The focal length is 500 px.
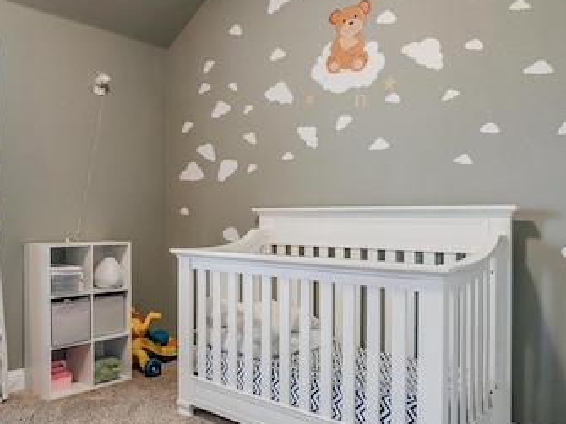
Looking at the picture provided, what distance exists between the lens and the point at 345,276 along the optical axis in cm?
192

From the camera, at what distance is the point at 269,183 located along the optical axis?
118 inches

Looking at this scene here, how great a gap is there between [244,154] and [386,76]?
94 centimetres

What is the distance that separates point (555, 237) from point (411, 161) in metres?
0.66

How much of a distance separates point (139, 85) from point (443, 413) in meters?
2.67

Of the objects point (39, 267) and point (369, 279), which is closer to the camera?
point (369, 279)

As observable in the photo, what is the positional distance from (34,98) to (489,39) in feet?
7.60

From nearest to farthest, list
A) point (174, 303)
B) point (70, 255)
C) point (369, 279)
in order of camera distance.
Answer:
1. point (369, 279)
2. point (70, 255)
3. point (174, 303)

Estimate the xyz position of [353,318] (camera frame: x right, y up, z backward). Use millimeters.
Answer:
(244, -389, -1890)

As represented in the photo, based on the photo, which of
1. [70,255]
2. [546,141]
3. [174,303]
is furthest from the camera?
[174,303]

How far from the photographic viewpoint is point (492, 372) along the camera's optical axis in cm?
217

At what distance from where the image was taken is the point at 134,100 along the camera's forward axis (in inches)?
129

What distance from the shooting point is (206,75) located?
10.8ft

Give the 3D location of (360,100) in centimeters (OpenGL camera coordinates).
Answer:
(37, 56, -267)

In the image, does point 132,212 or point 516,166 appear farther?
point 132,212

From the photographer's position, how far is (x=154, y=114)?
3.43m

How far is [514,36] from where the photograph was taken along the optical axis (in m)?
2.29

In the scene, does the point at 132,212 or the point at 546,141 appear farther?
the point at 132,212

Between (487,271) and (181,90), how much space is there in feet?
7.37

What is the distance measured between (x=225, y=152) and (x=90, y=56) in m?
1.04

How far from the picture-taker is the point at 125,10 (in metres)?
3.04

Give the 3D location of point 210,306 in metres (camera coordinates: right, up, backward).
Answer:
(-0.36, -0.46, -2.41)

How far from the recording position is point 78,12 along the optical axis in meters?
2.89
